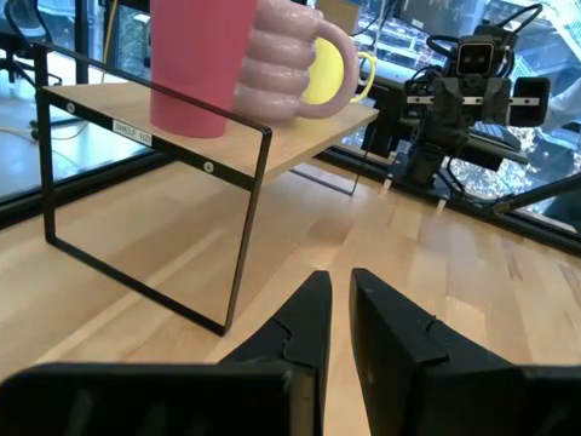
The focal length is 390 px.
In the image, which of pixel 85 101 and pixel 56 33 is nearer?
pixel 85 101

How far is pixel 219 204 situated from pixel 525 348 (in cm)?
42.3

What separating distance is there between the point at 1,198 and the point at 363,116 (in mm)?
435

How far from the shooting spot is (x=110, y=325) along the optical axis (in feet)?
1.066

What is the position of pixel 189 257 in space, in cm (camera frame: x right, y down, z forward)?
(-11.0, 4.3, 43.2)

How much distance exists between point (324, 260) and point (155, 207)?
22.7 centimetres

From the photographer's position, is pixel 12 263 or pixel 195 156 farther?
pixel 12 263

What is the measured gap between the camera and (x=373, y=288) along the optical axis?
0.306ft

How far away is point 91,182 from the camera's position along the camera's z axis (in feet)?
1.606

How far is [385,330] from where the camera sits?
0.076m

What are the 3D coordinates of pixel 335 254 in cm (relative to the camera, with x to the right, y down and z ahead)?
(6.0, 4.9, 51.4)

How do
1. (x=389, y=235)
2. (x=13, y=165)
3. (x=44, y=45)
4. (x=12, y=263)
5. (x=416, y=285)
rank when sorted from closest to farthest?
(x=44, y=45) → (x=12, y=263) → (x=416, y=285) → (x=389, y=235) → (x=13, y=165)

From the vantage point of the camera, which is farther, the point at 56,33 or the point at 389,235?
the point at 56,33

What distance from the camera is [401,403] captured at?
70 mm

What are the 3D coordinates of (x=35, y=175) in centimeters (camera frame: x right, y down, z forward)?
(-131.1, -22.1, 204.7)

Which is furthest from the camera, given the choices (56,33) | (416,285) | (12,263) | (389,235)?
(56,33)

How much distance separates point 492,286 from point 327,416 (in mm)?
360

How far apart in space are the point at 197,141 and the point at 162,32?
0.260ft

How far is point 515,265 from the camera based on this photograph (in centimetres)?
61.9

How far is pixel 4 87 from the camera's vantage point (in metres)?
3.001

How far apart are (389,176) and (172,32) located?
57.3cm

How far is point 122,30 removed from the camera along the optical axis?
3.152 metres

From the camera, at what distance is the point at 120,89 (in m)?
0.367
